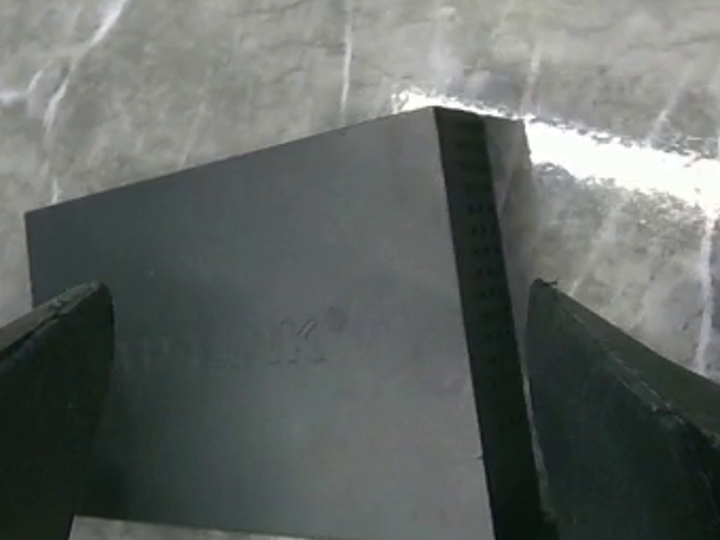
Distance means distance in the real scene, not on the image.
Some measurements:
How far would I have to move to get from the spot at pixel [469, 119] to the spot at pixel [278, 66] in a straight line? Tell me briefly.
Around 7.0 centimeters.
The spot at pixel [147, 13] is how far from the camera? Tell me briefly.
Estimated at 27.1 centimeters.
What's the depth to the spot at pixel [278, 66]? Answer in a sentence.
It's about 24.1 centimeters away.
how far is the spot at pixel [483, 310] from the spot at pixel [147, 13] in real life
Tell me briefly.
Around 15.9 centimeters, point to point.
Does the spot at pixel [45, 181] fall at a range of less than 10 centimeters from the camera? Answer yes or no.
no
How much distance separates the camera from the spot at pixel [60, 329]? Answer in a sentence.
The camera is 12.1 centimeters from the spot at pixel [60, 329].
